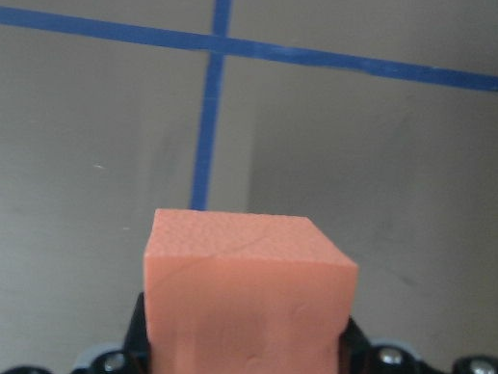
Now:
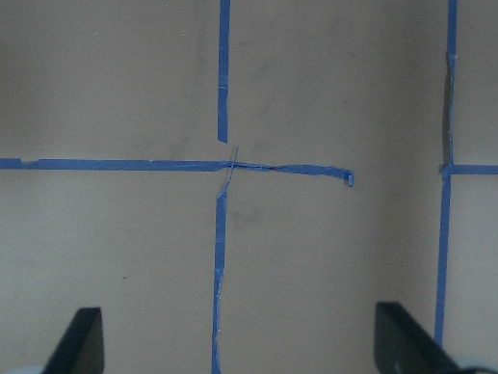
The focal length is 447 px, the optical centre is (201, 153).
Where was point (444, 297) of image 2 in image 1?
out of view
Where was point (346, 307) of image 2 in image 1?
out of view
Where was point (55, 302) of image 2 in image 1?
out of view
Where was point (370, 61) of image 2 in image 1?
[434, 292]
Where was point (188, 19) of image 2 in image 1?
[135, 202]
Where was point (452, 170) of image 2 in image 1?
out of view
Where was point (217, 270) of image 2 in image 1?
out of view
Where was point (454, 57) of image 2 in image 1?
out of view
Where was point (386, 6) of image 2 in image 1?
[472, 205]
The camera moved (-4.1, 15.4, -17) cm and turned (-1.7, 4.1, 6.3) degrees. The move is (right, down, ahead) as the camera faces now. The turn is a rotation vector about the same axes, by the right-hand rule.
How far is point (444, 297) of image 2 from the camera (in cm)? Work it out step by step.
Same point in image 1: out of view, so can't triangulate
Estimated depth: about 47.2 cm
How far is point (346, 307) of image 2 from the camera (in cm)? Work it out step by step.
Same point in image 1: out of view, so can't triangulate
Estimated depth: about 46.0 cm
